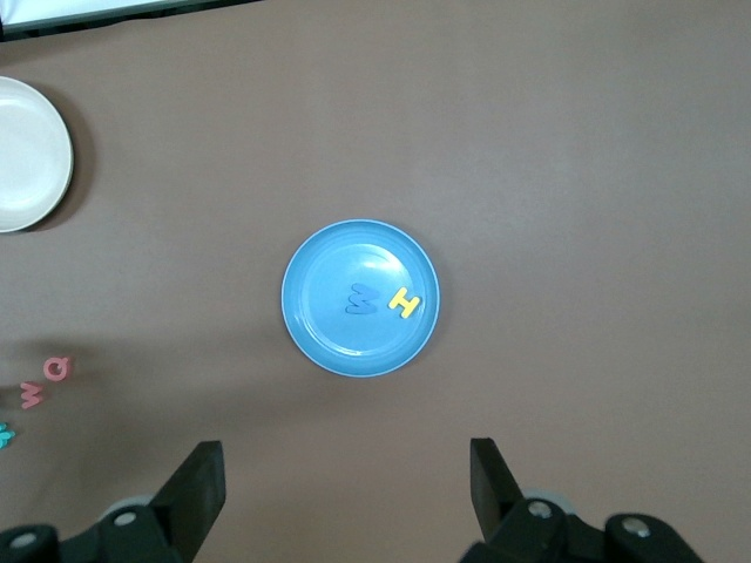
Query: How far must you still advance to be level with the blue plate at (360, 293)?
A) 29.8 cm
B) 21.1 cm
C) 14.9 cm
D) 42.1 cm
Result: D) 42.1 cm
